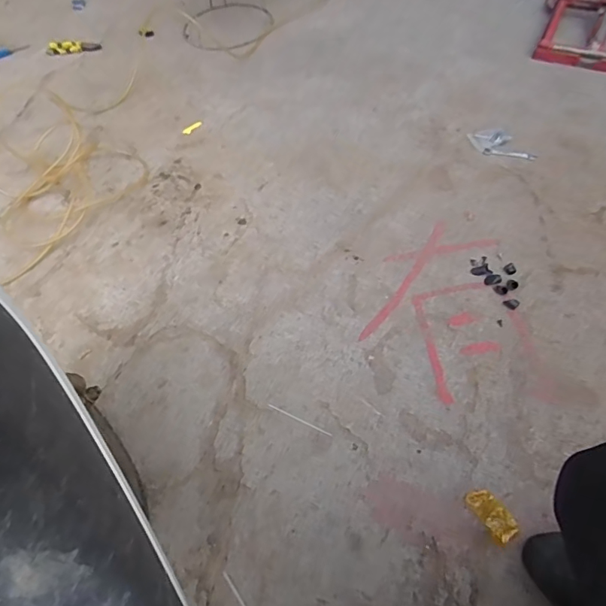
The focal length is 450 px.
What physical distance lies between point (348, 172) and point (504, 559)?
2.767 ft

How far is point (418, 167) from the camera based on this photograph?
1.106 m

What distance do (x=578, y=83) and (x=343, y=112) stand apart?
0.612 m

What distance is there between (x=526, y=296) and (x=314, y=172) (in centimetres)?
56.0

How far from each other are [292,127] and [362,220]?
1.222 ft

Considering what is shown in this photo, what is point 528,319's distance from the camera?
2.770 feet

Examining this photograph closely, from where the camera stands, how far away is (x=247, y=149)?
1180 mm

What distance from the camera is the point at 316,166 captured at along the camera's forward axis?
3.685ft

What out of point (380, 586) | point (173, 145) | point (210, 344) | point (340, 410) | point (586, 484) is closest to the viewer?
point (586, 484)

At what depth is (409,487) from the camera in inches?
27.55

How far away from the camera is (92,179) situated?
1152 millimetres

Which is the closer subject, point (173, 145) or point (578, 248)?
point (578, 248)

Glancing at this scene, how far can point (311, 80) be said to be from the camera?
1.305 metres

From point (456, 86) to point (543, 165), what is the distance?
1.175 feet

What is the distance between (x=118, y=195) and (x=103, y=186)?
54 millimetres

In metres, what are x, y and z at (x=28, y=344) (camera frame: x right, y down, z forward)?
(-0.164, 0.025, 0.270)

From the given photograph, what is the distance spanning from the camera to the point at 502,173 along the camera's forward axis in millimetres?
1077

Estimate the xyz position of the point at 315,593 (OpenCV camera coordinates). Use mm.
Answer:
(17, 407, 635)

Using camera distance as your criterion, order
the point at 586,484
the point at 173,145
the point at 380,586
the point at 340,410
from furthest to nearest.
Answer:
1. the point at 173,145
2. the point at 340,410
3. the point at 380,586
4. the point at 586,484

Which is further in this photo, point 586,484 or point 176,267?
point 176,267

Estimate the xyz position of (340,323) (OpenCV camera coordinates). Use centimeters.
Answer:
(7.2, 4.0, 87.7)

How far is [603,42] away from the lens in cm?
131.4
